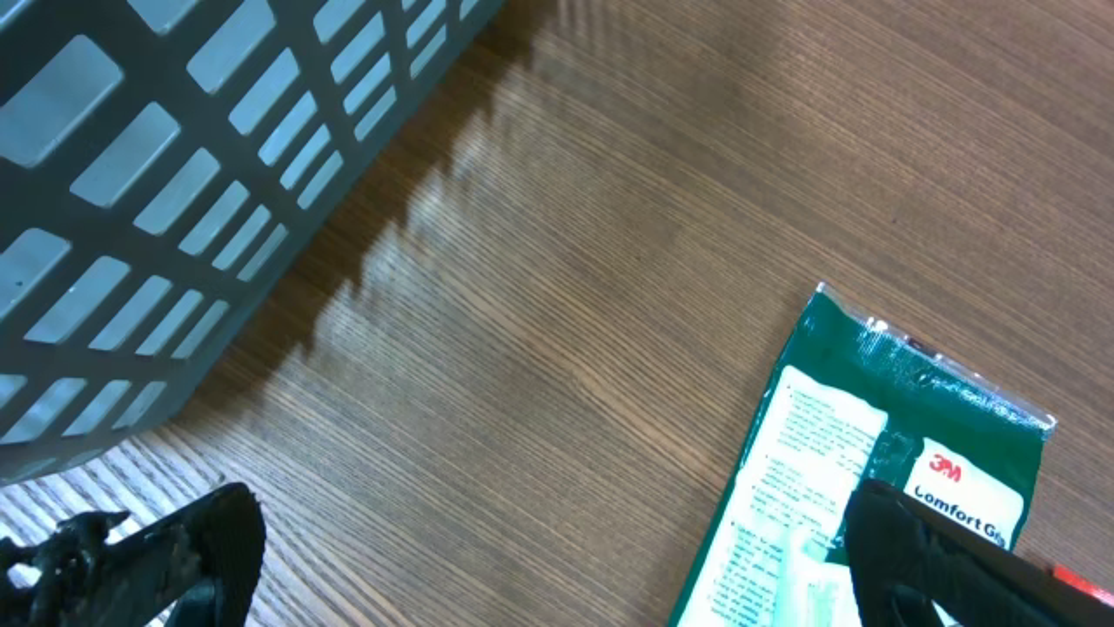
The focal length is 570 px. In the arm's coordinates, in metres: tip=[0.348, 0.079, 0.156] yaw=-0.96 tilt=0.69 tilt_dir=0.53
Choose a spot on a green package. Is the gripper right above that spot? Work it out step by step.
Green package: at (876, 410)
Where the gripper would land: (530, 470)
Error right in the image ≈ 0.161 m
Error up in the image ≈ 0.030 m
Image right, in the arm's axes = (cos(yaw), sin(yaw)) = (cos(-0.96), sin(-0.96)) = (0.574, -0.819)
Image up, in the arm's axes = (-sin(yaw), cos(yaw)) = (0.819, 0.574)
Move = error right * image right + error up * image up = 0.161 * (0.574, -0.819) + 0.030 * (0.819, 0.574) = (0.117, -0.115) m
New position = tip + move = (0.348, 0.079) + (0.117, -0.115) = (0.465, -0.036) m
Distance to move = sqrt(0.117^2 + (-0.115)^2) = 0.164 m
Lined up (within 0.02 m)? 0.164 >= 0.02, so no
